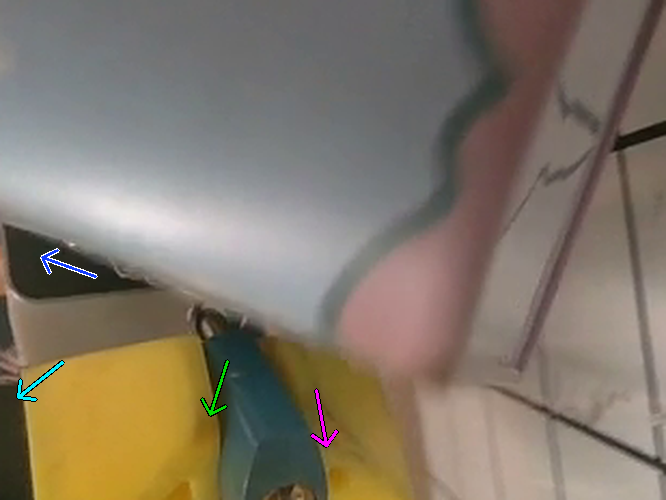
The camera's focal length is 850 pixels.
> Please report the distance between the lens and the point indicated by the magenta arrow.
4.5 inches
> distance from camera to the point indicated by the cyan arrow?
6.9 inches
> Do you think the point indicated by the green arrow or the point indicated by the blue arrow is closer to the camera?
the point indicated by the green arrow
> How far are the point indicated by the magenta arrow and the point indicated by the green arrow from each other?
0.6 inches
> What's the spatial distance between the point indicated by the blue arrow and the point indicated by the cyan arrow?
1.2 inches
